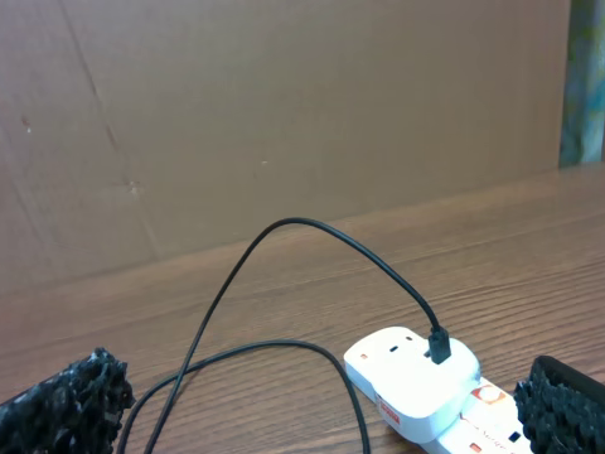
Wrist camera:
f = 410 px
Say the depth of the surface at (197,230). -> I'd estimate 63.8 cm.
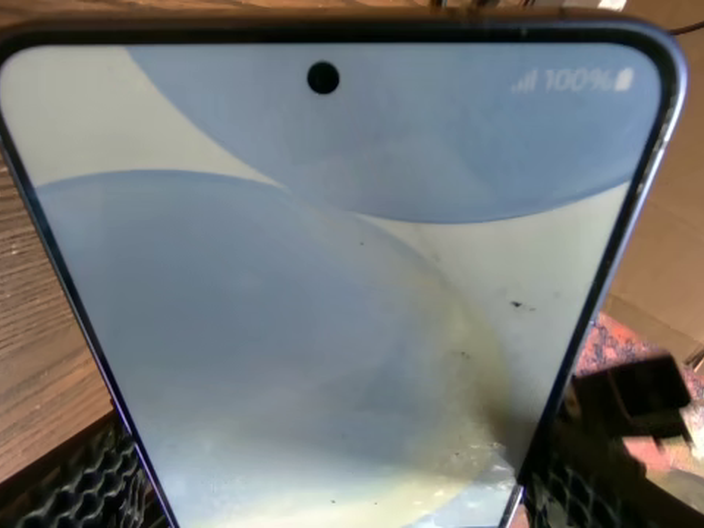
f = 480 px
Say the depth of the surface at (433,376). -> I'd estimate 7.5 cm.
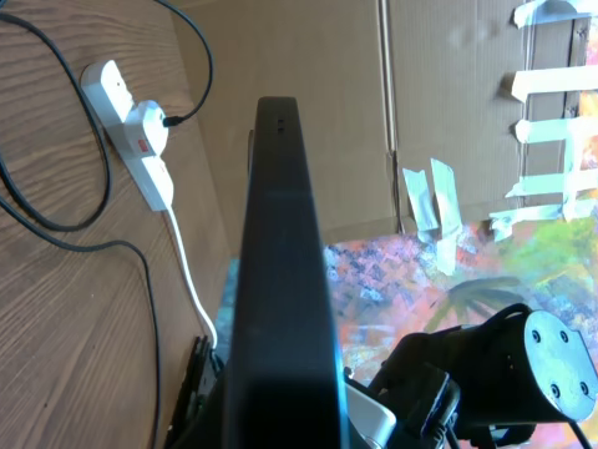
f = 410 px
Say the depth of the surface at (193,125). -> I'd estimate 87.1 cm.
